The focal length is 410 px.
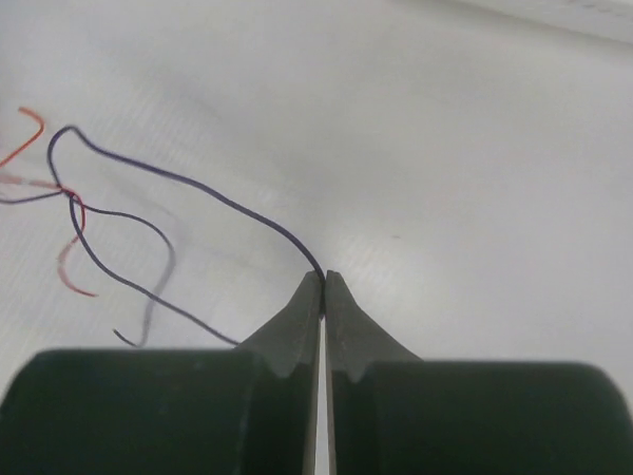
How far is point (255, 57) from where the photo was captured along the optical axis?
289mm

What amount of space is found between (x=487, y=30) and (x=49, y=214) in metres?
0.339

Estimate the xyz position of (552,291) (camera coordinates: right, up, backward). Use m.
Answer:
(0.180, -0.042, -0.309)

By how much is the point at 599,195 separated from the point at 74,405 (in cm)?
36.3

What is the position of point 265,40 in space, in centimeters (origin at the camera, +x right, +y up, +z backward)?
(-3.6, 13.8, -28.9)

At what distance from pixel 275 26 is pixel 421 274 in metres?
0.206

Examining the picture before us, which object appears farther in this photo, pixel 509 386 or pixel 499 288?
pixel 499 288

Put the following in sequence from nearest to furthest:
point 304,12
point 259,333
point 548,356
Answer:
point 259,333 → point 304,12 → point 548,356

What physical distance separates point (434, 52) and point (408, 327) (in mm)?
202

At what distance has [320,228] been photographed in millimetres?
299

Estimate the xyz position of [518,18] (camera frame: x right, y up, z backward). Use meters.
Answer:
(0.138, 0.149, -0.276)

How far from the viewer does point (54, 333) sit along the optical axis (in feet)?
0.972

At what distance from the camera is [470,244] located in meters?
0.304

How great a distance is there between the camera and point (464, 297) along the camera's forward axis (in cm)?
30.6

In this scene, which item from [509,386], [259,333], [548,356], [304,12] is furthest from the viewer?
[548,356]

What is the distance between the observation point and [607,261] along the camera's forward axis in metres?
0.309

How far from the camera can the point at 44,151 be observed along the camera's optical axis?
11.31 inches

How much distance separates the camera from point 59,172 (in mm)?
289

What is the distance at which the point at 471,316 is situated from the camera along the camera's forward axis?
0.307m

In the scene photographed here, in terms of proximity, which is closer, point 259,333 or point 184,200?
point 259,333

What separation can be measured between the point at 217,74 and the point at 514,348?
0.979 feet

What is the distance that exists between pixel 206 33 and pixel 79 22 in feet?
0.281

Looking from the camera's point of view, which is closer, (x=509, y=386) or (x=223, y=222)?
(x=509, y=386)
